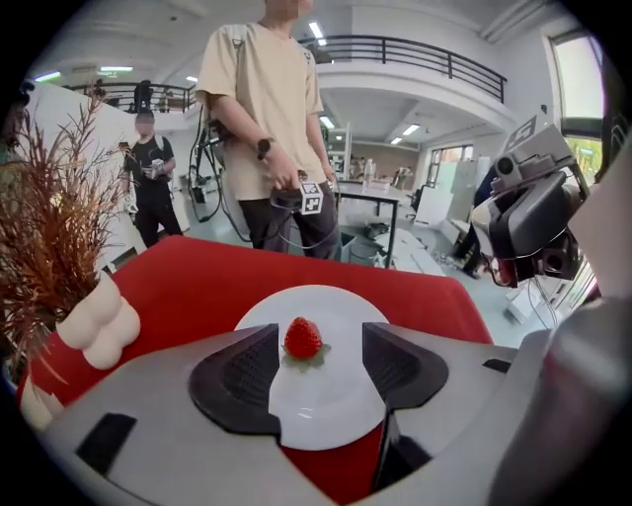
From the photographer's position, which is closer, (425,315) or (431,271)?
(425,315)

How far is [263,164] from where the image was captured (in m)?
0.442

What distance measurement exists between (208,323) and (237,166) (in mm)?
503

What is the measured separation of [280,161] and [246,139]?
138 mm

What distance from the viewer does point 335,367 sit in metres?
0.103

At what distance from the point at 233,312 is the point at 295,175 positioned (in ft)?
1.267

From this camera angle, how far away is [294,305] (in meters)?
0.153

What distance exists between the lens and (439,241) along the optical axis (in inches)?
84.79

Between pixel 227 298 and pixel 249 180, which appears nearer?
pixel 227 298

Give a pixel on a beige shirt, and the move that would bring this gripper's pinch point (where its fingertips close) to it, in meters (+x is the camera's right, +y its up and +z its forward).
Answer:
(273, 118), offset (-0.164, 0.508, 0.284)

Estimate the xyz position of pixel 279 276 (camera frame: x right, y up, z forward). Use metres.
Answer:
(-0.057, -0.035, 0.211)

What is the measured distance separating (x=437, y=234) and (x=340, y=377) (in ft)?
10.631

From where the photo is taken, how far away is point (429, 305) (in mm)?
164

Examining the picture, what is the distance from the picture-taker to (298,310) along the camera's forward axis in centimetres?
14.9

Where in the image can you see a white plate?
(318, 410)

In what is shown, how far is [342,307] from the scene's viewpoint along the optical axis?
6.03 inches

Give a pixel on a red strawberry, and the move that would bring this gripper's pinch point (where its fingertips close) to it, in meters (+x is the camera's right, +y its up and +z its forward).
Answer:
(303,339), offset (-0.020, -0.016, -0.002)

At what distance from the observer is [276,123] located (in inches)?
16.14

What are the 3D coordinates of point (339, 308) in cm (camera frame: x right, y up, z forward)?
(2.1, -6.1, 15.3)

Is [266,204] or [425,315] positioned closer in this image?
[425,315]
